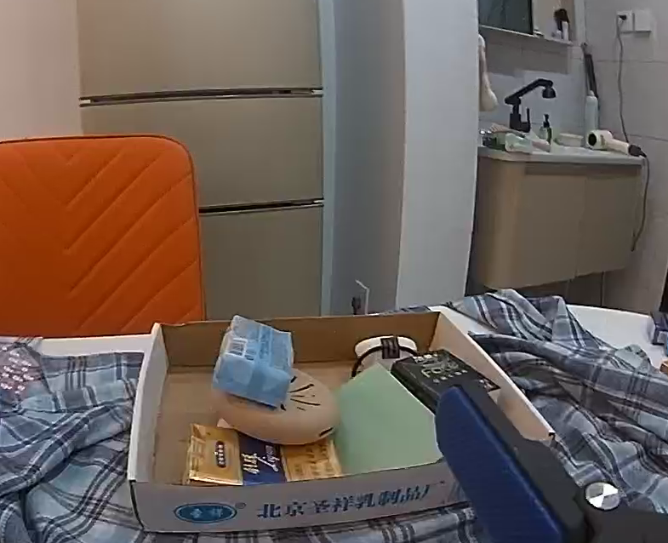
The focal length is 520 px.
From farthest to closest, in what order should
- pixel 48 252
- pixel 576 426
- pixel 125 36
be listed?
1. pixel 125 36
2. pixel 48 252
3. pixel 576 426

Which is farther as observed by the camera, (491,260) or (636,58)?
(636,58)

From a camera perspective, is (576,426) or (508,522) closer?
(508,522)

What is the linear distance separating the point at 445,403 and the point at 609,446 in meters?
0.277

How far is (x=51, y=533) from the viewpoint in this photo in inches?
8.25

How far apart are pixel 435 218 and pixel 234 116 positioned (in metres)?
0.621

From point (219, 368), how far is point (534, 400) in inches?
10.16

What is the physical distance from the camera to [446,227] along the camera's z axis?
55.62 inches

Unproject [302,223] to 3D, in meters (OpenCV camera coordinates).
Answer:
(-0.070, -0.108, 1.172)

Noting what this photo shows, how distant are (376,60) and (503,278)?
0.735 meters

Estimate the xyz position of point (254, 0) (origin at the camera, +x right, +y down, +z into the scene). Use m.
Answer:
(-0.146, -0.564, 0.980)

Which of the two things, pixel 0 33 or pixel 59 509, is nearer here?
pixel 59 509

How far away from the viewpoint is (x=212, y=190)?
106.9 cm

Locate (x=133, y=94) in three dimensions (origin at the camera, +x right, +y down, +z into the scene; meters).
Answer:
(-0.392, -0.356, 0.945)

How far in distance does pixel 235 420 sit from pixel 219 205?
852 mm

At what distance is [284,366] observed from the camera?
0.983 feet

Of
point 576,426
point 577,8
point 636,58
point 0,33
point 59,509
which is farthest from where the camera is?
point 577,8

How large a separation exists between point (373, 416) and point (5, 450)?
22.8 cm

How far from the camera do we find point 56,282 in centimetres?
62.0

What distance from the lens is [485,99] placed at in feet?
4.477

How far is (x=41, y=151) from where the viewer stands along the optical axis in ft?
1.989

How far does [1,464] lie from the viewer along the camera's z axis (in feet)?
0.765

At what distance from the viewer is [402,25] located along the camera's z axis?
1210 mm
